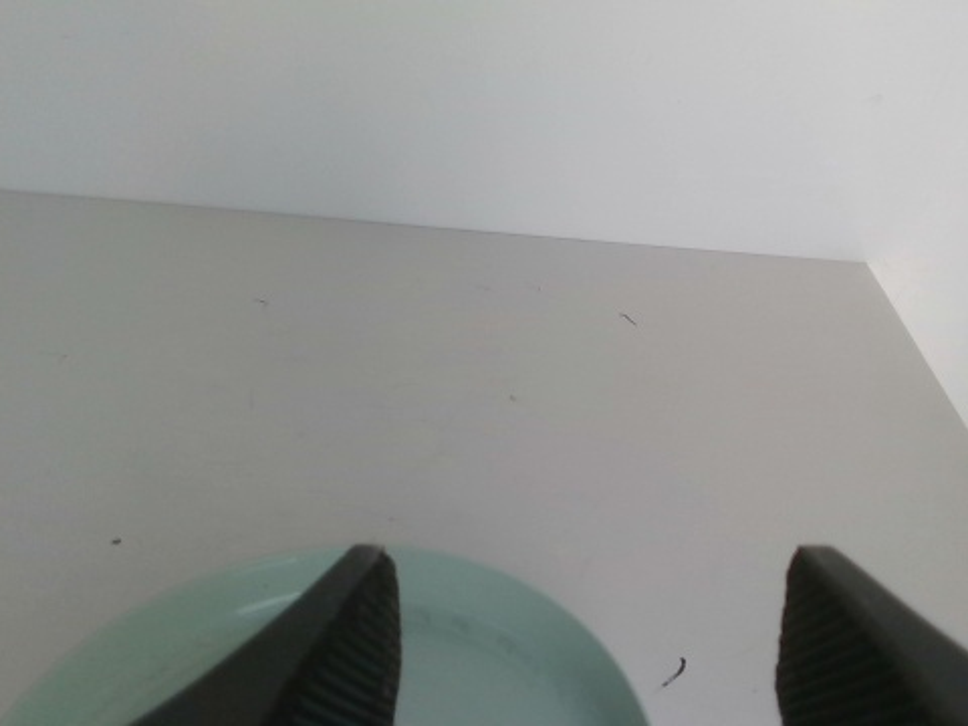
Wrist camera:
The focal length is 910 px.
Query: Check the wrist cam and decide if the hand goes up or down to aim at the mint green bowl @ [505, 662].
Result: Down.
Query: How far ahead of the fingertips is the mint green bowl, measured along the gripper's pointing direction (cm)?
Result: 15.5cm.
Query: Side offset from my fingertips to the mint green bowl (cm)?
Result: Left: 2.2cm.
